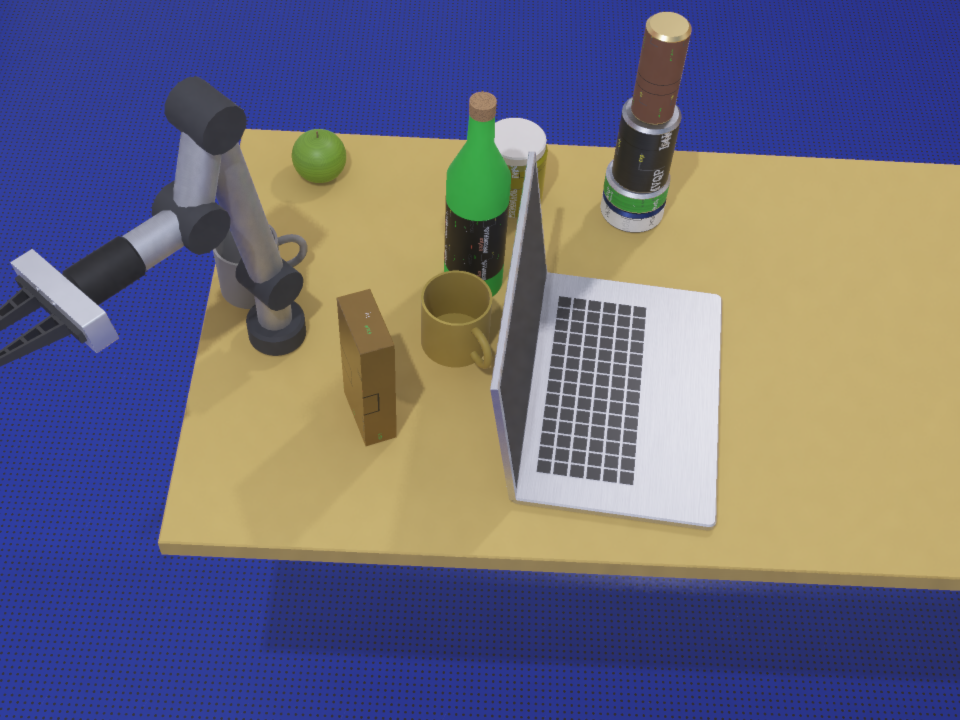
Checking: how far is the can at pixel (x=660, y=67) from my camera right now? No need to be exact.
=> 1.5 m.
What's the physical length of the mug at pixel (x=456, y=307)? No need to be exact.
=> 0.1 m.
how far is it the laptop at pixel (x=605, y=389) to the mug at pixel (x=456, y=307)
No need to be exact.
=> 0.2 m.
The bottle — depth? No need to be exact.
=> 1.4 m.
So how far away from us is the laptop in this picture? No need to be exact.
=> 1.5 m.
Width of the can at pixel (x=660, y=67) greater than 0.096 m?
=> No.
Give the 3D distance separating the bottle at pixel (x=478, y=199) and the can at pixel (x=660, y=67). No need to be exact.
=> 0.3 m.
